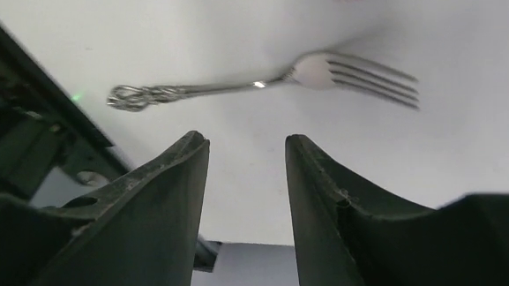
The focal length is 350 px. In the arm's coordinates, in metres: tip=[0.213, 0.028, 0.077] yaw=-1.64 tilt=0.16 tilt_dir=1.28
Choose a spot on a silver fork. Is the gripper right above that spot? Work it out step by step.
Silver fork: pixel (318, 70)
Going straight down, the gripper lands at: (264, 45)
Gap right in the picture ≈ 0.031 m
Gap up in the picture ≈ -0.013 m
Picture right, in the arm's axes = (cos(yaw), sin(yaw)) = (cos(-1.64), sin(-1.64)) = (-0.069, -0.998)
Picture up, in the arm's axes = (-sin(yaw), cos(yaw)) = (0.998, -0.069)
Move = gap right * picture right + gap up * picture up = 0.031 * (-0.069, -0.998) + (-0.013) * (0.998, -0.069) = (-0.015, -0.030) m
Target = tip + move = (0.213, 0.028) + (-0.015, -0.030) = (0.198, -0.002) m
Length of the move = sqrt((-0.015)^2 + (-0.030)^2) = 0.034 m
Lined up (within 0.02 m)? 0.034 >= 0.02, so no
